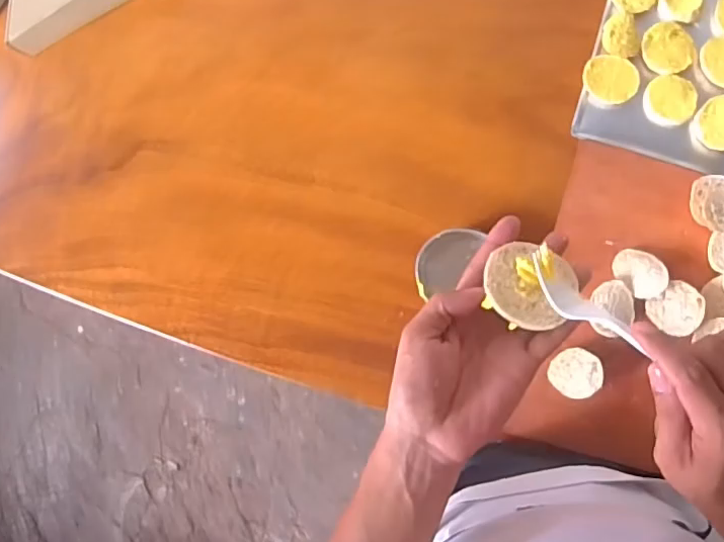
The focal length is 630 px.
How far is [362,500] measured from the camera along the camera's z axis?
390mm

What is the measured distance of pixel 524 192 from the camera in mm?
685

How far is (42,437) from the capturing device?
5.888 feet

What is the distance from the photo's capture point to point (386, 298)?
71.9 centimetres

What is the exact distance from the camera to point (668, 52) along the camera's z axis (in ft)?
2.149

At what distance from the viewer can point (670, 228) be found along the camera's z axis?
0.625 metres

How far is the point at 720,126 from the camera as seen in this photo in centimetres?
63.0

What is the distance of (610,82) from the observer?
668 millimetres

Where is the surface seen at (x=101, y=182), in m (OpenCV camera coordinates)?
(-0.382, -0.130, 0.841)

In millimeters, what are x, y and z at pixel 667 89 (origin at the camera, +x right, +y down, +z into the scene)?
(346, -224, 649)

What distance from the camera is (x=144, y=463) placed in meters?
1.675
